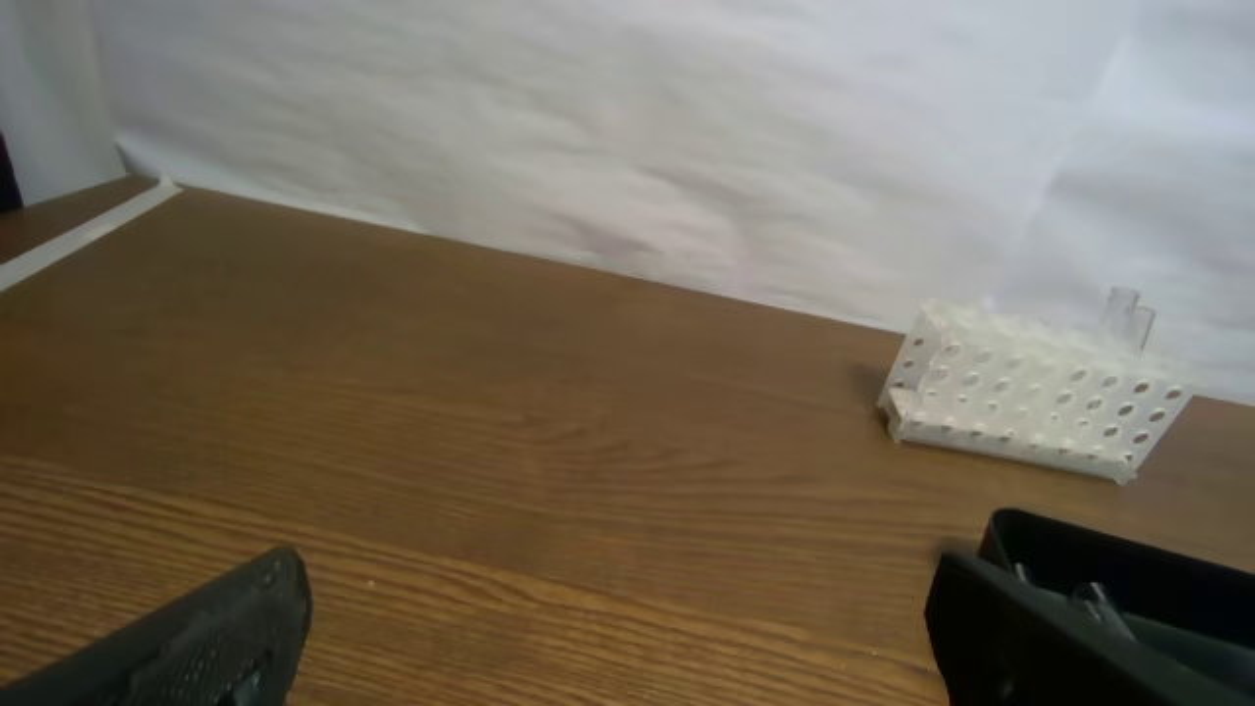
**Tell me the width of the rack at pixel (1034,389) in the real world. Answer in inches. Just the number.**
4.0

